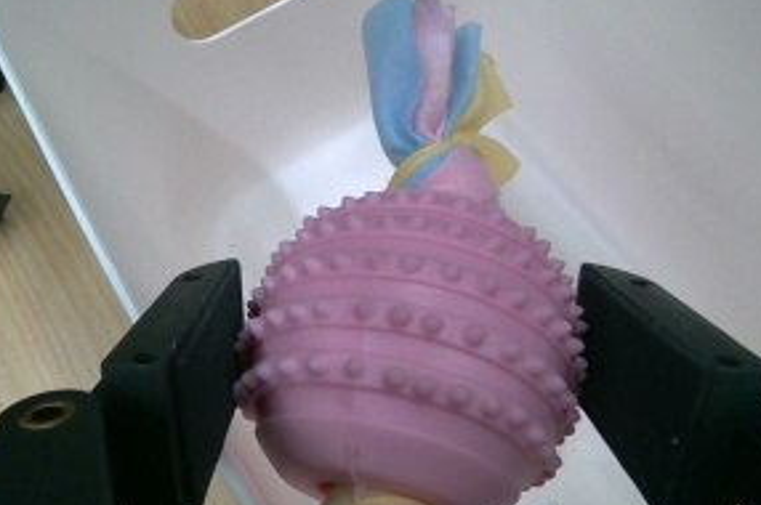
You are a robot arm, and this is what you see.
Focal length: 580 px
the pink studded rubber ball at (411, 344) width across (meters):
0.053
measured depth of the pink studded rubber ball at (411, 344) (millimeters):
78
